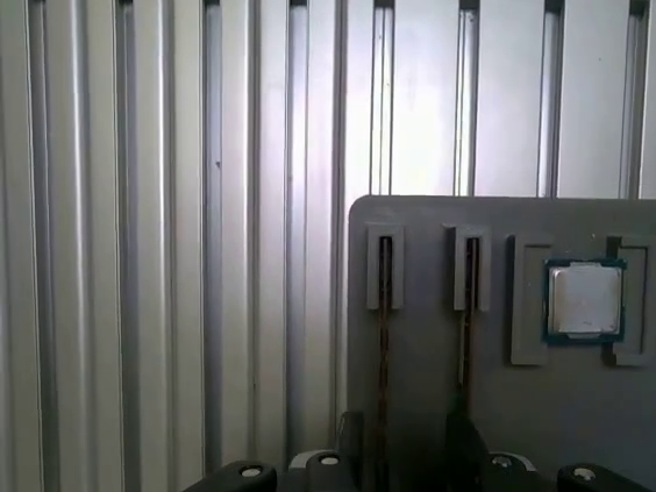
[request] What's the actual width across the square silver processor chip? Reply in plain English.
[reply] The estimated width of the square silver processor chip is 3.2 centimeters.
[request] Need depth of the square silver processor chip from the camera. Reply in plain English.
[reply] Seen from the camera, the square silver processor chip lies at a depth of 19.9 centimeters.
